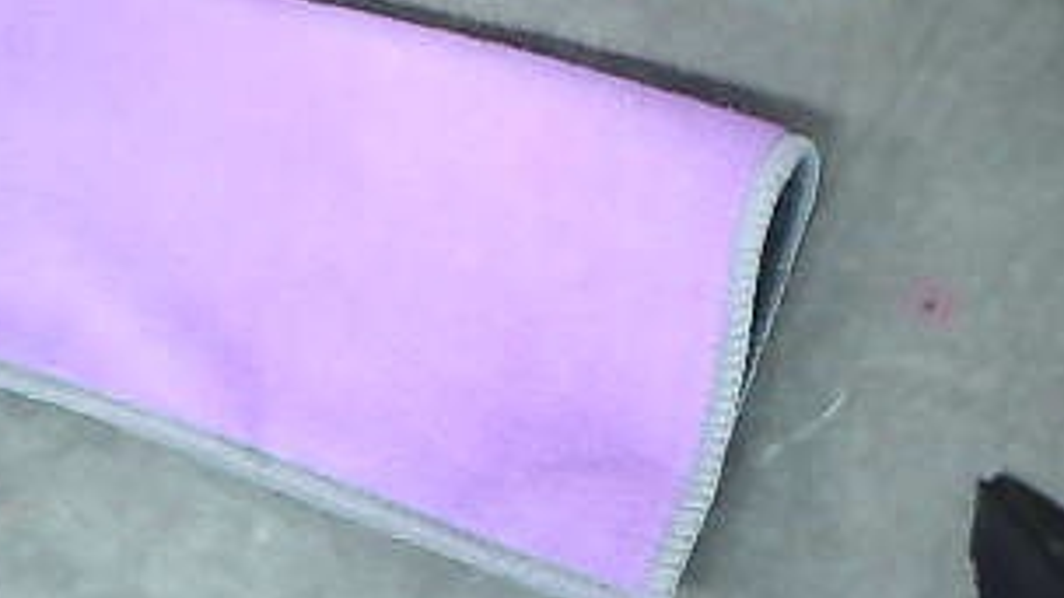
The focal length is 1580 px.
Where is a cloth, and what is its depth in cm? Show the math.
Position in the image: (306, 253)
Endpoints: (214, 464), (376, 5)
Size in pixels = √((376 − 214)² + (464 − 5)²) = 487 px
True size ≈ 11.4 cm
Depth = focal length × true size / size in pixels = 1580 × 11.4 / 487 = 37.0 cm
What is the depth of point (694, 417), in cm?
32.0
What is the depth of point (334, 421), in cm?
36.2
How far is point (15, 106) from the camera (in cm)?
40.2
